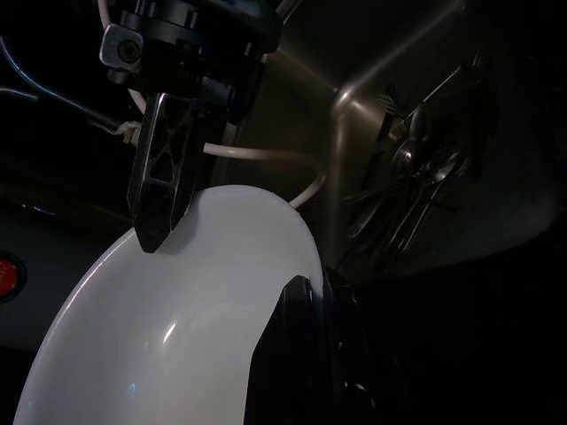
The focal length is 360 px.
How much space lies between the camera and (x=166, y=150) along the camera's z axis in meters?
0.145

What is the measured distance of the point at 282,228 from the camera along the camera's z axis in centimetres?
11.9

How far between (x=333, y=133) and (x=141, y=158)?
1.678 ft

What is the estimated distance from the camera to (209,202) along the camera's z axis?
14.6 centimetres

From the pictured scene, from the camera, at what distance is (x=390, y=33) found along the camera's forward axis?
562mm

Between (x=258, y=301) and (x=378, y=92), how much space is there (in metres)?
0.519

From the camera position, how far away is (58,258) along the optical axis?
33.2 centimetres

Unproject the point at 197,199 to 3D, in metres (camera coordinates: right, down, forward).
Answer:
(-0.037, -0.005, 0.148)

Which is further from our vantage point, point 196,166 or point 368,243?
point 368,243

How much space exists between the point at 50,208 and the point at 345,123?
450mm

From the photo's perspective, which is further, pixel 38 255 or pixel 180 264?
pixel 38 255

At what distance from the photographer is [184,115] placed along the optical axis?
0.144 meters

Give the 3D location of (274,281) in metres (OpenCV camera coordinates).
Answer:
(-0.005, 0.026, 0.136)

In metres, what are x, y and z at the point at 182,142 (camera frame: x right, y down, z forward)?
(-0.043, -0.028, 0.149)

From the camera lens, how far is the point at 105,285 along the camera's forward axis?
16.0 cm

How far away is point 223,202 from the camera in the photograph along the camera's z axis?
0.142 m

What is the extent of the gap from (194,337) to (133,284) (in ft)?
0.122

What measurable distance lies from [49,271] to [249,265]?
26.7 centimetres

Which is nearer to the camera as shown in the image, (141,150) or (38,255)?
(141,150)

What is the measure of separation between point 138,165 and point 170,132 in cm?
1.9

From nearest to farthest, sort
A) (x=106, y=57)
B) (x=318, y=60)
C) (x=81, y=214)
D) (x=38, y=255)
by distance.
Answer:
(x=106, y=57) < (x=38, y=255) < (x=81, y=214) < (x=318, y=60)

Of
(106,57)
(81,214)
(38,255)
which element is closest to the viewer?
(106,57)

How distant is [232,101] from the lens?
15.2cm
